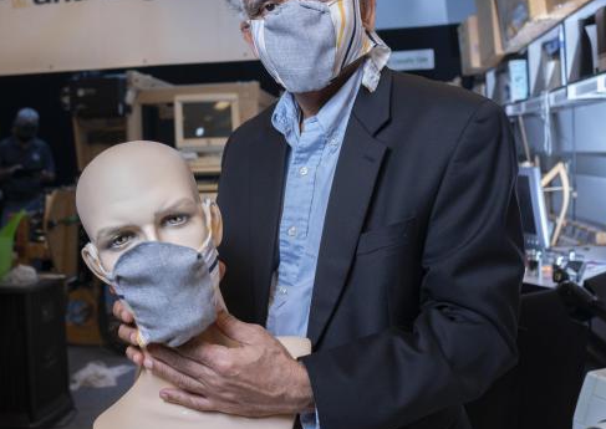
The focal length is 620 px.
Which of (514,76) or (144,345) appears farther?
(514,76)

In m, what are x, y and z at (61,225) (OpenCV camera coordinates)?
(-1.90, 0.09, 4.81)

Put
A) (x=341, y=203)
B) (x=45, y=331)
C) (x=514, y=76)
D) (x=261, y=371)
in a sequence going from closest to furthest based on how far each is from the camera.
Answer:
(x=261, y=371) → (x=341, y=203) → (x=45, y=331) → (x=514, y=76)

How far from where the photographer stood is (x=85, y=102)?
14.3 feet

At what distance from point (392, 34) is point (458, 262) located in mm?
6966

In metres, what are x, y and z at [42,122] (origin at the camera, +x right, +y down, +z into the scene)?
(-3.79, -1.34, 8.83)

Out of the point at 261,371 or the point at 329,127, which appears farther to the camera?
the point at 329,127

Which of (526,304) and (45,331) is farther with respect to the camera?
(45,331)

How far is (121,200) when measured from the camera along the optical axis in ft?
2.81

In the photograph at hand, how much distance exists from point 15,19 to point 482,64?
140 inches

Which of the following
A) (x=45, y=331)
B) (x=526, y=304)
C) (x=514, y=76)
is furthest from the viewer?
(x=514, y=76)

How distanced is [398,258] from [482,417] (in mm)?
1253

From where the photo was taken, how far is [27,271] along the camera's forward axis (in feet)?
11.4

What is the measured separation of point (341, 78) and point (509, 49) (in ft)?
11.4

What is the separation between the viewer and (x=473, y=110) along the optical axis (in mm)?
955

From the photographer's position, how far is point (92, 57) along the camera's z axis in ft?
11.8

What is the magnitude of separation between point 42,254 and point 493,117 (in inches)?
178

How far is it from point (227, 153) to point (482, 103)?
52 cm

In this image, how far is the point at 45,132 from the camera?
8.83m

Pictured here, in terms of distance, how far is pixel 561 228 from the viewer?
380 cm

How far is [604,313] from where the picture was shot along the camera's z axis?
1.86m

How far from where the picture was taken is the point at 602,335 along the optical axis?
2.74 metres

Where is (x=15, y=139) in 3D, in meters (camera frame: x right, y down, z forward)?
(-2.97, -0.77, 6.25)
